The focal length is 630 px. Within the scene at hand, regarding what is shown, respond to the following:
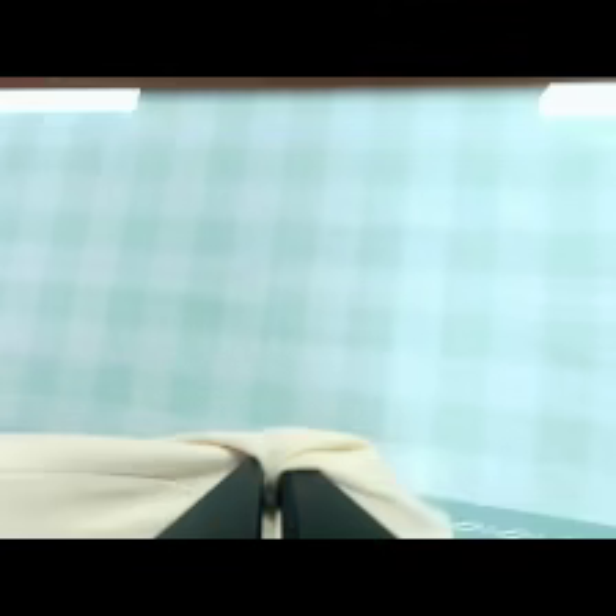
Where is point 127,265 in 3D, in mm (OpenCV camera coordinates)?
(-134, -75, 604)

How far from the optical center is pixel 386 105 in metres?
0.564

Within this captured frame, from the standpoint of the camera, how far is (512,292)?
512 millimetres

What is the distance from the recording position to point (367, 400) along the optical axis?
525mm

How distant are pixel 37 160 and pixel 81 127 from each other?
5.7 cm

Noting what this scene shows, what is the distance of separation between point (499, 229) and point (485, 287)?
0.050 metres

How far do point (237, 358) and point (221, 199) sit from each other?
0.499 ft

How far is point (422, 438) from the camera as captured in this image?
50.7cm

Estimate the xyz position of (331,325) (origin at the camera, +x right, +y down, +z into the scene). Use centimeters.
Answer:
(5.6, -1.5, 54.6)

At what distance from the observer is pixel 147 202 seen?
60.8 centimetres

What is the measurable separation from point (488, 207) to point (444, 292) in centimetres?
8.1

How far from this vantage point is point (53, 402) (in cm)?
59.9

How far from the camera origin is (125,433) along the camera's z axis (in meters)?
0.578

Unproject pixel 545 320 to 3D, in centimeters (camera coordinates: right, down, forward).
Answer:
(22.1, -1.8, 50.1)

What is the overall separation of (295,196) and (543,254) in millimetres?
215

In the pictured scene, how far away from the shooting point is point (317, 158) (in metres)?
0.572

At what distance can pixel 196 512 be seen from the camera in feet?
0.477

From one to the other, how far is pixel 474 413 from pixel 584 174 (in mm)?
214
